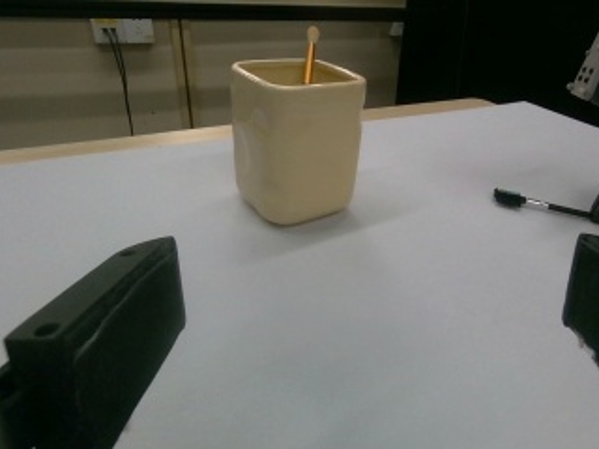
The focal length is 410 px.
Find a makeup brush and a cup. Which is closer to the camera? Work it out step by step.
Makeup brush: at (311, 32), depth ~ 33.1 cm
Cup: at (296, 118), depth ~ 26.9 cm
Compare the depths: 26.9 < 33.1
Closer to the camera: cup
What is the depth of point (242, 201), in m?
0.351
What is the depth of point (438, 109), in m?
0.689
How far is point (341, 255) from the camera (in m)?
0.298
